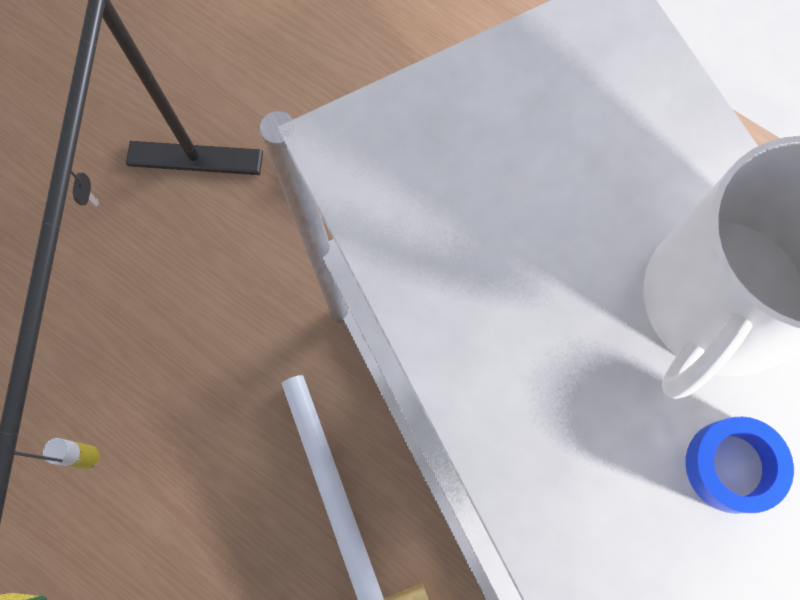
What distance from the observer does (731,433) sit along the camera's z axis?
1.338ft

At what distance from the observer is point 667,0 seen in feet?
6.21

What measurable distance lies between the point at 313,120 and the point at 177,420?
509 millimetres

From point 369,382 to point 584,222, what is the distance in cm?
47.5

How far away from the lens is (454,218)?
0.46 metres

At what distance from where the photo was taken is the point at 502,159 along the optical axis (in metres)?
0.47

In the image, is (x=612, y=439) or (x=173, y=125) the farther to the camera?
(x=173, y=125)

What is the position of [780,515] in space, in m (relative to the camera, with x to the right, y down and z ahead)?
(0.197, 0.112, 0.415)

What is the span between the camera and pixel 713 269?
35.1 centimetres

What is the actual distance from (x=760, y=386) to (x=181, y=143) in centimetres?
68.6

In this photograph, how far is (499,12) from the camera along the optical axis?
39.90 inches

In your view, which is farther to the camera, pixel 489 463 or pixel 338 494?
pixel 338 494

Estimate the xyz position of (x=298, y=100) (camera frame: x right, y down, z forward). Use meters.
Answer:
(-0.125, -0.245, 0.984)

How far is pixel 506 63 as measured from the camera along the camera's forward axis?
486 mm

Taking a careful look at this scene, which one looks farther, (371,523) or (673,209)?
(371,523)

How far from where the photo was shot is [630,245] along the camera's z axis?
0.46 m

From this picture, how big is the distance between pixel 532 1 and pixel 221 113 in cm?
41.6
